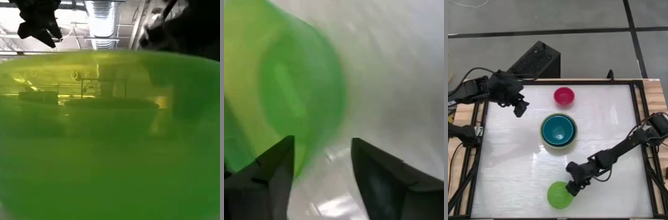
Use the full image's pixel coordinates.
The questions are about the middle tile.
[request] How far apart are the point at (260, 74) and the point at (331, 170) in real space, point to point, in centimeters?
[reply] It comes to 10.3 centimeters.
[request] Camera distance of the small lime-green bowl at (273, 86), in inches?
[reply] Estimated at 6.6 inches.
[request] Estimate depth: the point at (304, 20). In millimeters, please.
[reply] It's 146 millimeters away.
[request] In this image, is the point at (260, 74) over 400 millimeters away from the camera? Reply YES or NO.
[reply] NO
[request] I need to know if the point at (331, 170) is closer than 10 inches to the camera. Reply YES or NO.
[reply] YES
